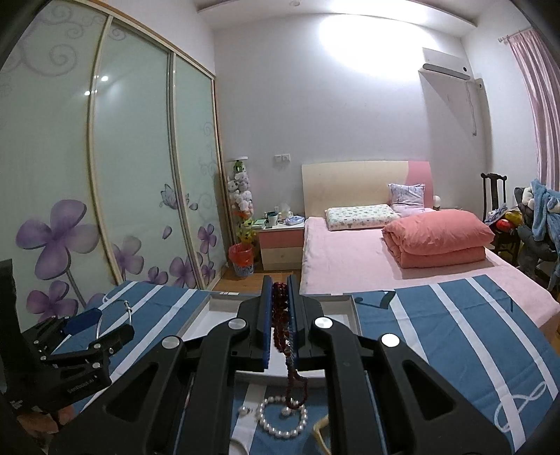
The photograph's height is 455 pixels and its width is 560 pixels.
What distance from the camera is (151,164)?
49.51 inches

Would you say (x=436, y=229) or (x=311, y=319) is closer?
(x=311, y=319)

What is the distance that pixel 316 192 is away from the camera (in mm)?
2221

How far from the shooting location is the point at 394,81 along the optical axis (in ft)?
5.874

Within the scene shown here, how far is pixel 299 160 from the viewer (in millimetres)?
2225

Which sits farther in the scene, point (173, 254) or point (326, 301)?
point (173, 254)

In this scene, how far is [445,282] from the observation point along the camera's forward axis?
1.413 feet

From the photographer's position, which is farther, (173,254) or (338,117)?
(338,117)

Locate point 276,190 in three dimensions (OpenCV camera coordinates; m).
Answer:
(-0.036, -0.407, 2.348)

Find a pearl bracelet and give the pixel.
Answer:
(282, 418)

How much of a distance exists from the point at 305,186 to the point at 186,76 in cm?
167.5

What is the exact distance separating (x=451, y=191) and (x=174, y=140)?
9.737 feet

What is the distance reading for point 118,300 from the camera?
500 mm

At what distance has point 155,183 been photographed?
1.317m

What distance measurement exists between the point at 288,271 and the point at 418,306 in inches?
71.48

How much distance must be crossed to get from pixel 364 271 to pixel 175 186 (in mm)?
1478

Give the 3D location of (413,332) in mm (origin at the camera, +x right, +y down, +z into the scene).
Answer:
(252, 198, 314)

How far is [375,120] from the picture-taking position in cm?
197.1
